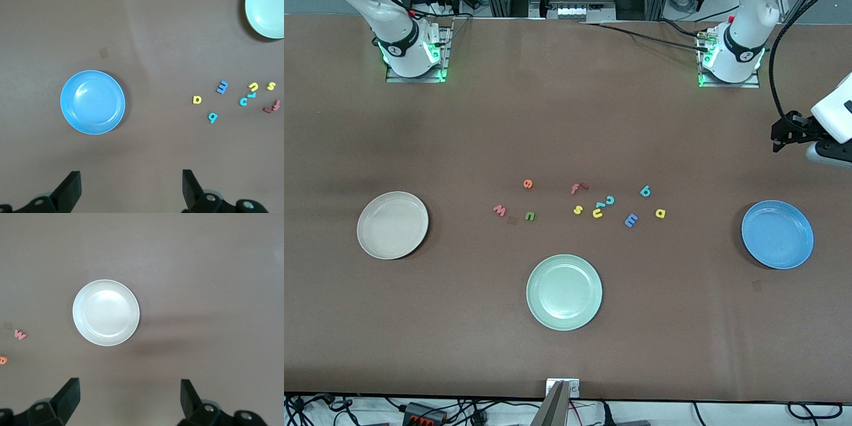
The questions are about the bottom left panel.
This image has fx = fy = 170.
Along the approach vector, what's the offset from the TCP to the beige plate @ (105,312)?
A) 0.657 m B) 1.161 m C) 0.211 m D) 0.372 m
D)
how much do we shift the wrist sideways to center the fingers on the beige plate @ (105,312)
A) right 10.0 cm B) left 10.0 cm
B)
